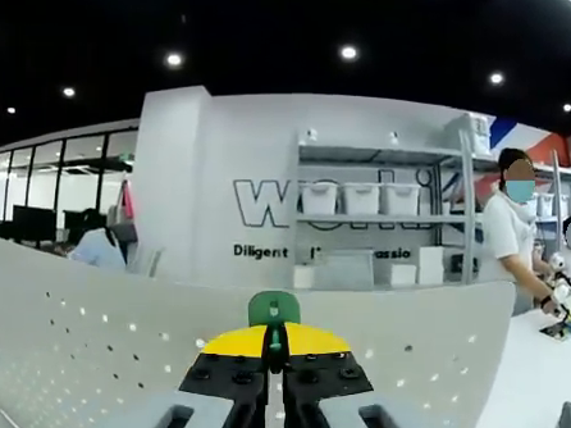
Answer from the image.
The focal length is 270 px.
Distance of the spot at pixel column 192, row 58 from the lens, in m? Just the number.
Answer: 2.51
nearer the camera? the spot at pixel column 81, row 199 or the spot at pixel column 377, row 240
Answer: spot at pixel column 377, row 240
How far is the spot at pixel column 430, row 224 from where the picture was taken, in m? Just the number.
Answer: 2.49
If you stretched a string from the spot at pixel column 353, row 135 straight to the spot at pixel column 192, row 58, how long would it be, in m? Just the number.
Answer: 1.96
